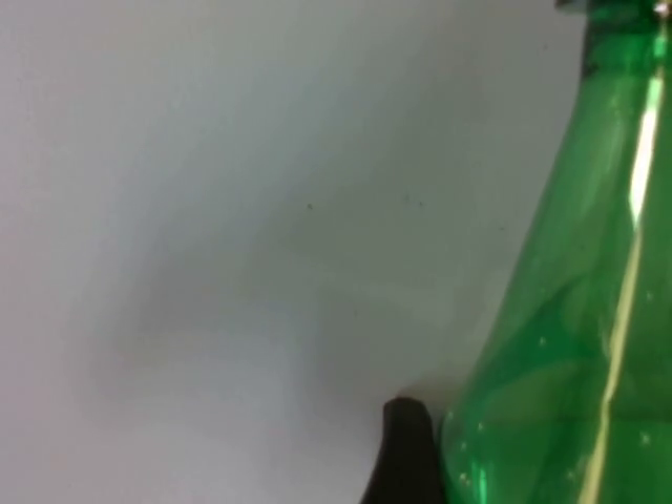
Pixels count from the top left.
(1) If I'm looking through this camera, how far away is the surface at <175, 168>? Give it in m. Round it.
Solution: 0.11 m.
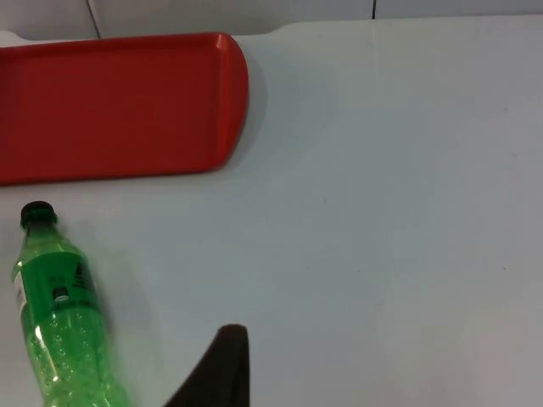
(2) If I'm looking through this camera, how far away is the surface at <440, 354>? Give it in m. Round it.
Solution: 0.41 m.
